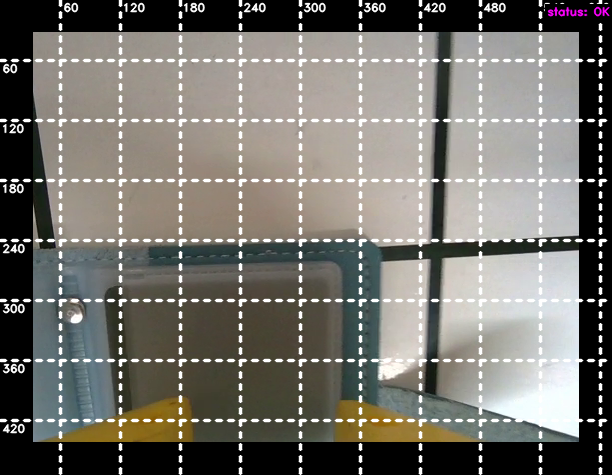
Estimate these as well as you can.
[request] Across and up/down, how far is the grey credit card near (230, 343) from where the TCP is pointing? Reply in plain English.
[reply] Go 1 cm to the left and 1 cm up.
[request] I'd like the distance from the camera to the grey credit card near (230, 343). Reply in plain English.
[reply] It's roughly 10 cm from the lens.
